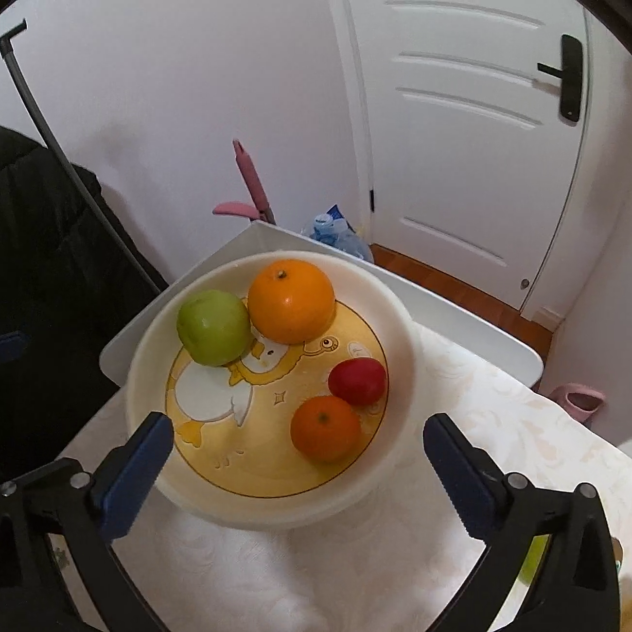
- greater camera distance (the bowl @ (402, 311), the small orange @ (325, 428)): the bowl
- farther from lens, the white panelled door @ (465, 136) or the cartoon duck @ (212, 394): the white panelled door
- the red fruit @ (359, 380) breadth: 3.5 centimeters
- the bowl @ (402, 311) distance from the white panelled door @ (465, 136): 91.5 centimeters
- straight-line distance the small orange @ (325, 428) to the cartoon duck @ (212, 394): 9.4 centimeters
